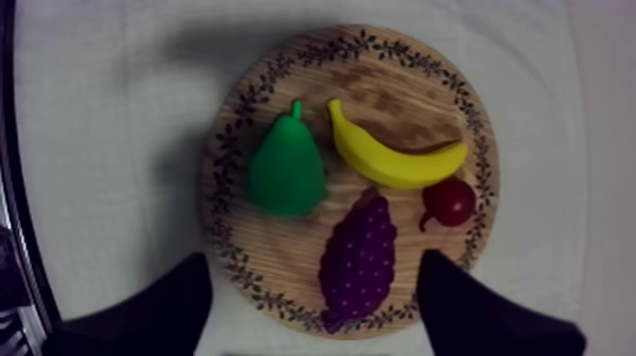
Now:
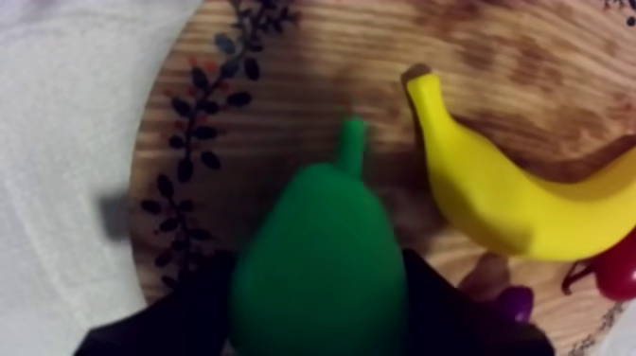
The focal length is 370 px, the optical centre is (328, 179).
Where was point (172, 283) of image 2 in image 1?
[217, 176]
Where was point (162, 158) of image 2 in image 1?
[230, 117]
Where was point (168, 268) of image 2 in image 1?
[218, 167]
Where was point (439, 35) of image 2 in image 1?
[342, 86]
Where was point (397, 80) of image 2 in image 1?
[323, 102]
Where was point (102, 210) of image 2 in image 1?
[191, 138]
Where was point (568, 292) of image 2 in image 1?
[423, 229]
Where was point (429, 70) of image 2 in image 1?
[336, 98]
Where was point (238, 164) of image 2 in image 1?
[259, 125]
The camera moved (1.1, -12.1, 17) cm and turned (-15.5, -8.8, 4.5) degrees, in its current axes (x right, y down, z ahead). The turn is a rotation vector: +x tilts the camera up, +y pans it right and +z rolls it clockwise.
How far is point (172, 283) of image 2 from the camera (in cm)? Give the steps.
Match in image 1: (217, 176)
Lens distortion: too large to triangulate
Estimated depth ≈ 13.3 cm
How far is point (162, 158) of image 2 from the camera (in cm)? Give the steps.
Match in image 1: (230, 117)
Lens distortion: too large to triangulate
Estimated depth ≈ 11.6 cm
